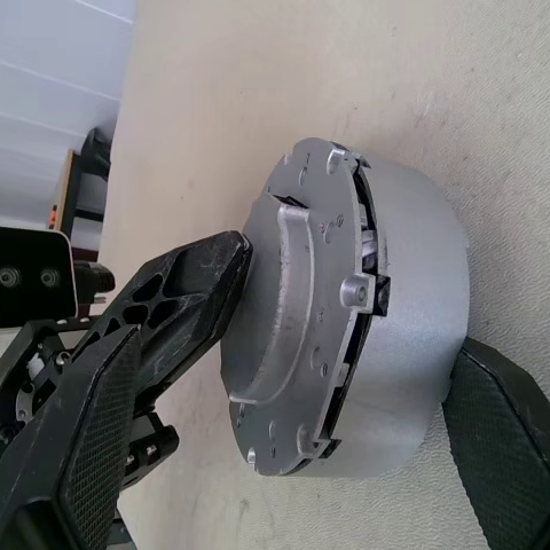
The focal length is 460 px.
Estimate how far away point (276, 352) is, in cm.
10.2
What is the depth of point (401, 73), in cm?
14.5
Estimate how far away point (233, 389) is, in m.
0.118
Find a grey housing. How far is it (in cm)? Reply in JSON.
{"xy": [402, 298], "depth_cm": 8.5}
